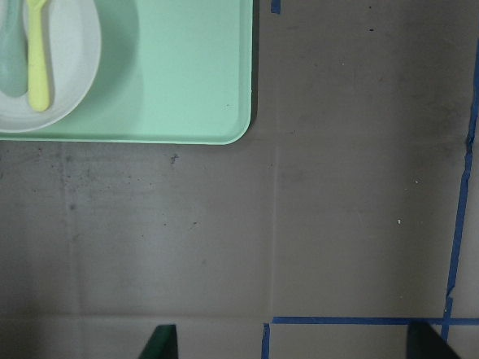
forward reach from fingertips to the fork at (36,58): 273 millimeters
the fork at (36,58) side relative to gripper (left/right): Left
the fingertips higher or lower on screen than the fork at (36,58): Lower
